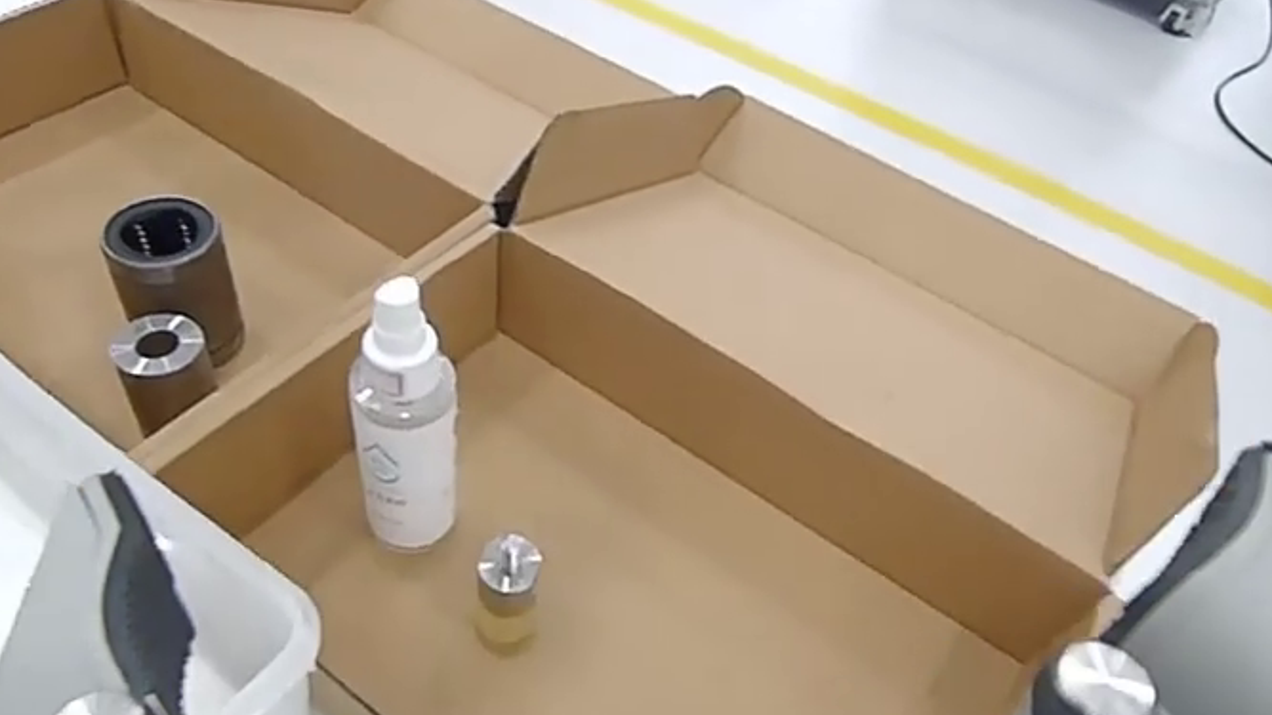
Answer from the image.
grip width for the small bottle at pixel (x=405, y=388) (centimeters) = 3.7
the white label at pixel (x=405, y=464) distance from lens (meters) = 0.353
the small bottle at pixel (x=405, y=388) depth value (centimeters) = 32.8
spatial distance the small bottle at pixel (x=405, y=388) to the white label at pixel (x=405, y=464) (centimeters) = 3.9
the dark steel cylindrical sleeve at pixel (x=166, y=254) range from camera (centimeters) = 43.0
